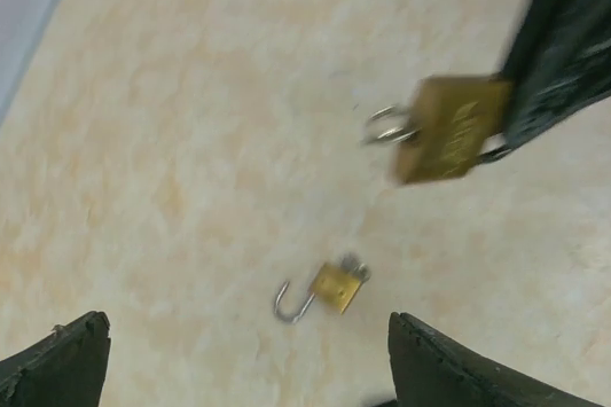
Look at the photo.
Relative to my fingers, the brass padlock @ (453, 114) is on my right.
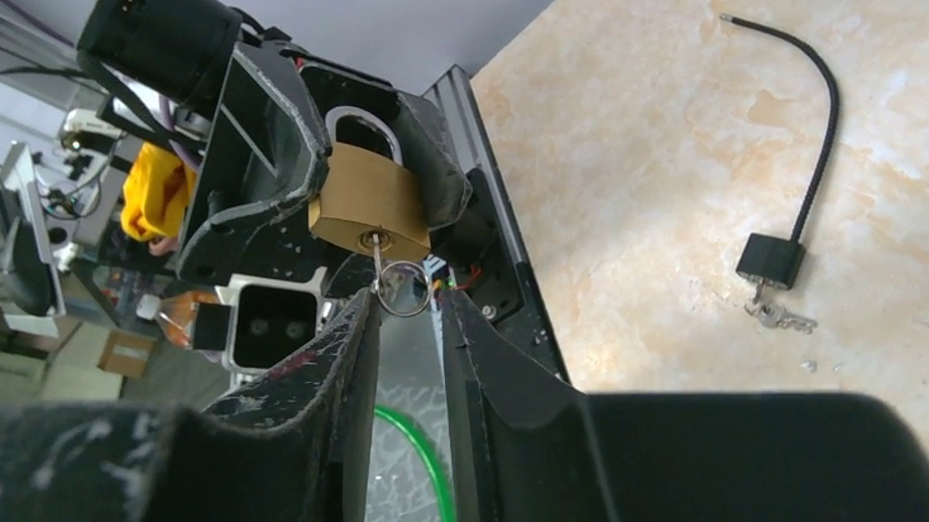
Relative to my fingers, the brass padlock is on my left.
